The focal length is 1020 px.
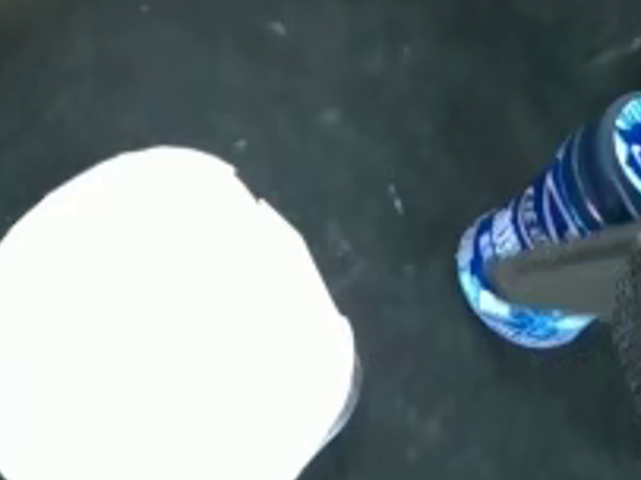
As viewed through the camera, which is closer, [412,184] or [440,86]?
[412,184]

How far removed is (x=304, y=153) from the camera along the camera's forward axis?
1.120 ft

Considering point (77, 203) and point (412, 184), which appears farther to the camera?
point (412, 184)

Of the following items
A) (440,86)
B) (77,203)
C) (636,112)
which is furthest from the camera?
(440,86)

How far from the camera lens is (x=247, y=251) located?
28.1 centimetres

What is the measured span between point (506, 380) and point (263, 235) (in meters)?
0.099

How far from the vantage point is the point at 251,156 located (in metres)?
0.332

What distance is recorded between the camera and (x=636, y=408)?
1.146ft

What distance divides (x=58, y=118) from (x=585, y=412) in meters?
0.191

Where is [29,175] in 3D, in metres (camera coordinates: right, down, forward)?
(-0.087, -0.019, 0.297)

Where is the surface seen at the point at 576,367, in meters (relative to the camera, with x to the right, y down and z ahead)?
(0.081, 0.042, 0.345)

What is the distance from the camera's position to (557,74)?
0.404m

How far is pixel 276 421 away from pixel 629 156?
11.5 centimetres

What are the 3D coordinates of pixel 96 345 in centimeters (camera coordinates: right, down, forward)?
(-5.8, 2.7, 25.6)

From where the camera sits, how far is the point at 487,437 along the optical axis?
31.9cm

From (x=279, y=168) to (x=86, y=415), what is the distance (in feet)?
0.373

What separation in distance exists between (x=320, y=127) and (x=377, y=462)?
11.4 cm

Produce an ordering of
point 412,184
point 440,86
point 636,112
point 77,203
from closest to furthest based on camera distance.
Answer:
point 77,203 < point 636,112 < point 412,184 < point 440,86

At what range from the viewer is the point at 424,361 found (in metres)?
0.323

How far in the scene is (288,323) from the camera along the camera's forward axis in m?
0.280

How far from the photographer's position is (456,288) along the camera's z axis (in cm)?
34.0

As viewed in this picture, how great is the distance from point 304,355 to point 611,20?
22.2cm
